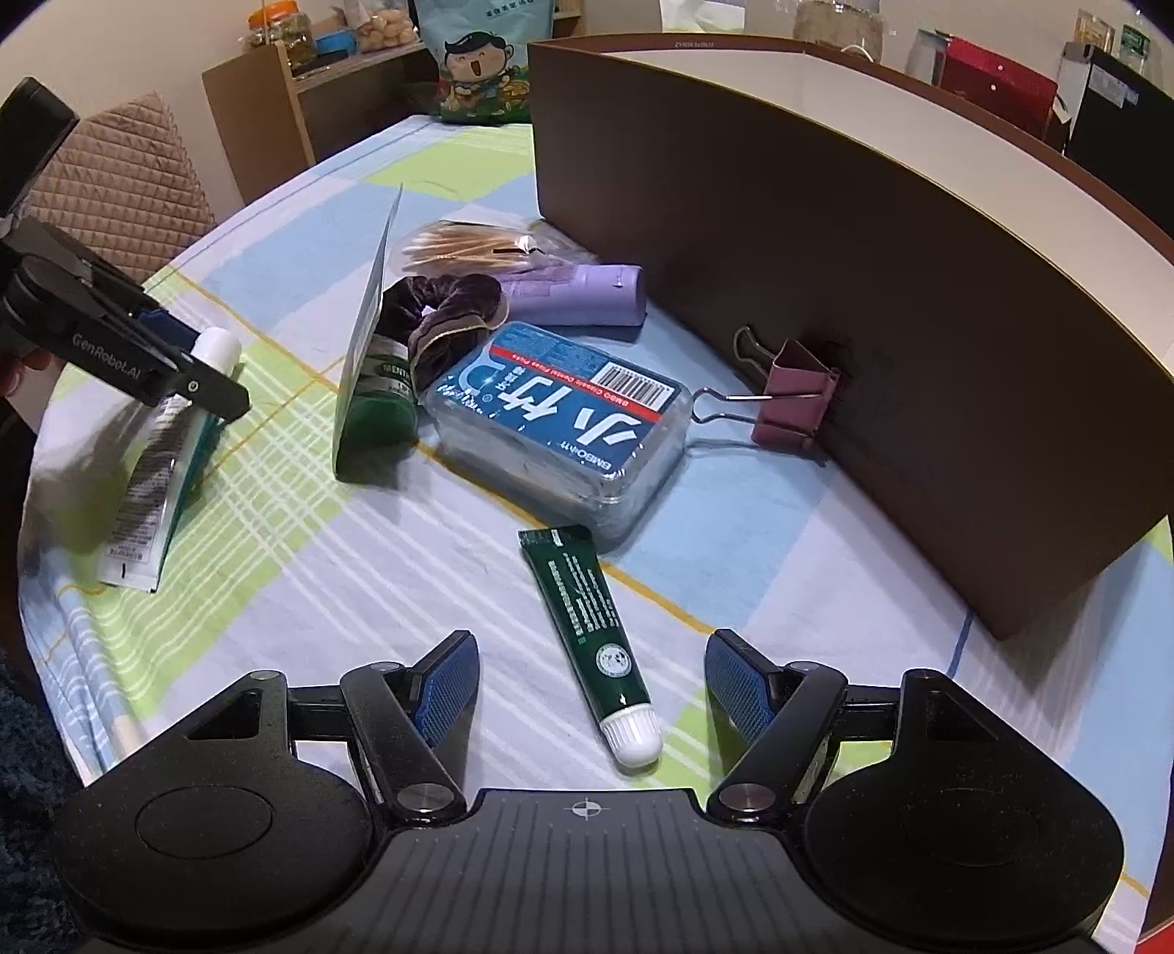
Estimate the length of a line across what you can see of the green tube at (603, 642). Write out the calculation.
Physical size ≈ 1.8 cm
Opposite edges: (568, 658), (625, 633)
Size in the image = √((625 - 568)² + (658 - 633)²) = 62 px
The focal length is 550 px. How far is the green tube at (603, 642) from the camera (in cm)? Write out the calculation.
Distance = focal length · physical size / size in the image = 550 · 1.8 / 62 = 16.0 cm
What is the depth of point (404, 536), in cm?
19.0
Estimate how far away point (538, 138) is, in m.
0.265
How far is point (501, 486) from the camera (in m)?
0.200
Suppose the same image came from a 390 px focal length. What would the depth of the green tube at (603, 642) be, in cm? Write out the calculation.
Distance = focal length · physical size / size in the image = 390 · 1.8 / 62 = 11.3 cm
